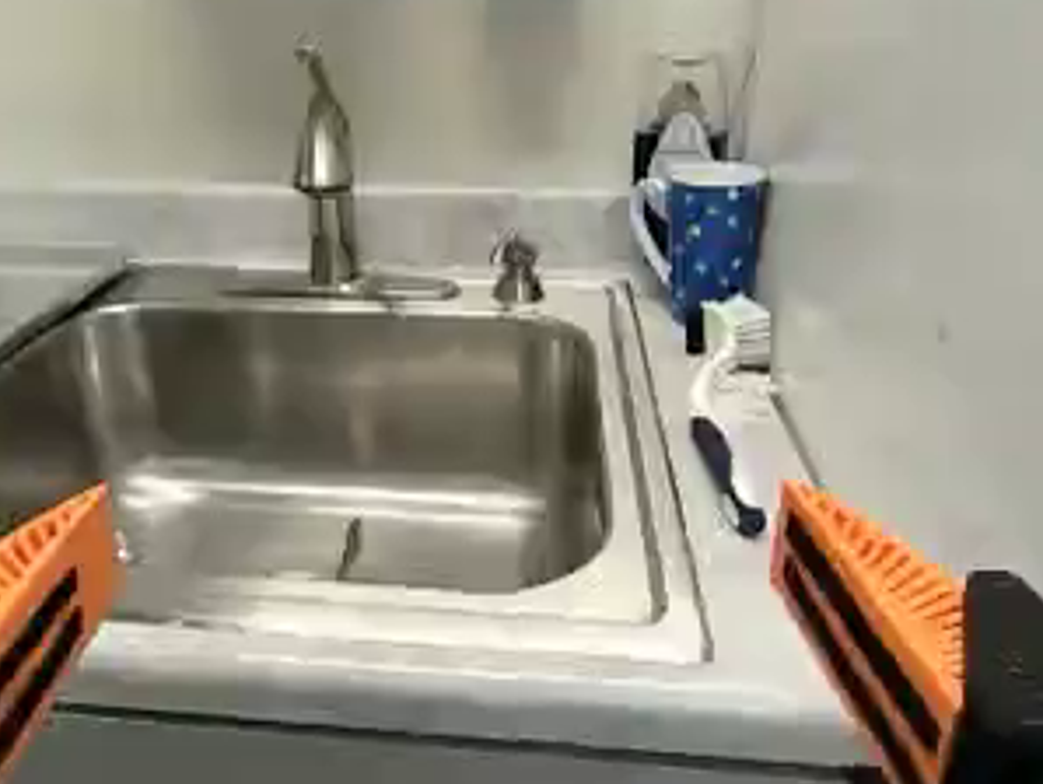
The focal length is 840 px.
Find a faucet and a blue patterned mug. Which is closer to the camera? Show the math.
Faucet: at (323, 180), depth: about 65.3 cm
Blue patterned mug: at (712, 197), depth: about 72.9 cm
Compare the depths: 65.3 < 72.9
Closer to the camera: faucet
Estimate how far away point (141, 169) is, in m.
0.994
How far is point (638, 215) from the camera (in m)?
0.834
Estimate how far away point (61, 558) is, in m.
0.157
